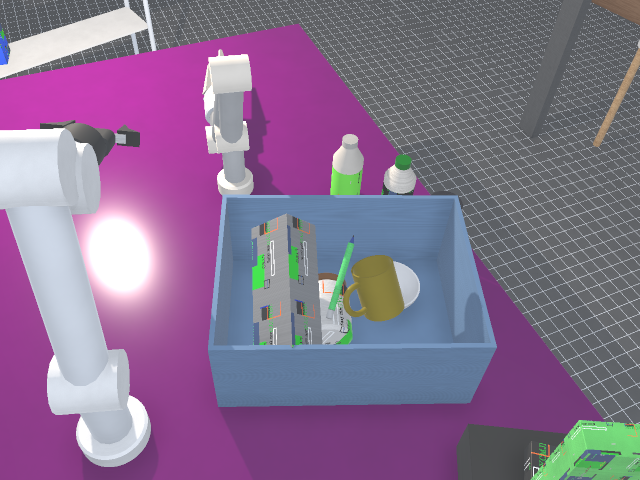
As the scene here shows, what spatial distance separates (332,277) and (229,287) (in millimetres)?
184

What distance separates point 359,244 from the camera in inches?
44.63

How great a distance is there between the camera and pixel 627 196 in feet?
7.49

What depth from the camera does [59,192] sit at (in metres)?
0.60

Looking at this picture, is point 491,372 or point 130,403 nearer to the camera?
point 130,403

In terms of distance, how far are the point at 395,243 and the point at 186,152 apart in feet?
1.72

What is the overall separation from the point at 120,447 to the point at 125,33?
1.82 metres

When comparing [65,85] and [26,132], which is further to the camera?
[65,85]

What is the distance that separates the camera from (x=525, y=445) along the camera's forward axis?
33.76 inches

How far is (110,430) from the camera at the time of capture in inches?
33.72

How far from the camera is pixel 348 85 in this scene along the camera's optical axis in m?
2.67

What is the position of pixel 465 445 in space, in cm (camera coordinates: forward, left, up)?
(88.0, -20.8, -29.3)

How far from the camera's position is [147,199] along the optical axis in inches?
49.46

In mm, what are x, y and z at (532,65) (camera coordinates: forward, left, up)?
(2836, -978, 803)

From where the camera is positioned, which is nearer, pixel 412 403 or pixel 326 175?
pixel 412 403

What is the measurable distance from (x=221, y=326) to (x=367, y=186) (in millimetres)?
505

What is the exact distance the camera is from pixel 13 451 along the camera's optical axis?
90.7 centimetres
